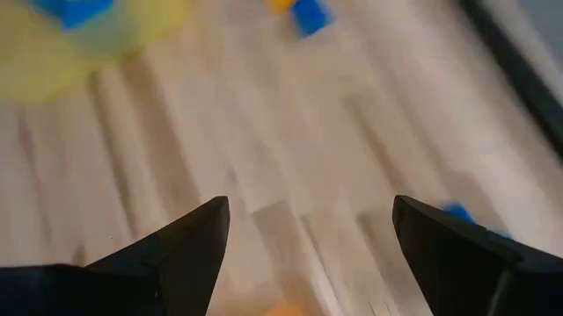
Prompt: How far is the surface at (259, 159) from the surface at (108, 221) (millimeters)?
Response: About 183 millimeters apart.

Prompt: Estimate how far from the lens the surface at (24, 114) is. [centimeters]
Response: Its depth is about 35.7 centimeters.

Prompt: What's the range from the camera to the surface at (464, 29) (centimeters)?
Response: The camera is 28.6 centimeters from the surface at (464, 29).

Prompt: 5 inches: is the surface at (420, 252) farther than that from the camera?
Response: No

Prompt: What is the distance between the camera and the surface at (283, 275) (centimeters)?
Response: Depth: 27.3 centimeters.

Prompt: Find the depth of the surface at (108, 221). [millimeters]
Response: I'd say 312 millimeters.

